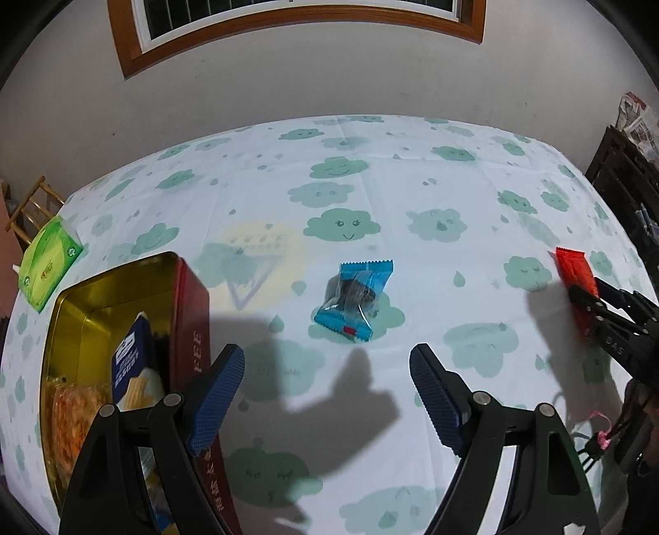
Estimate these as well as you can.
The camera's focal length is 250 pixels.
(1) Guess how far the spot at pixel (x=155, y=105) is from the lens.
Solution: ~0.709 meters
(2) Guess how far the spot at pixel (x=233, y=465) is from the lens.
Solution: ~0.124 meters
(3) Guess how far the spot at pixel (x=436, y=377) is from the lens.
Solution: ~0.081 meters
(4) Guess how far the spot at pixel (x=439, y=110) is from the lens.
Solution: ~0.894 meters
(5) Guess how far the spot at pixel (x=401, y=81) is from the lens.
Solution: ~0.789 meters
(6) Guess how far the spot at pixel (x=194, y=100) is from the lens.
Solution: ~0.751 meters
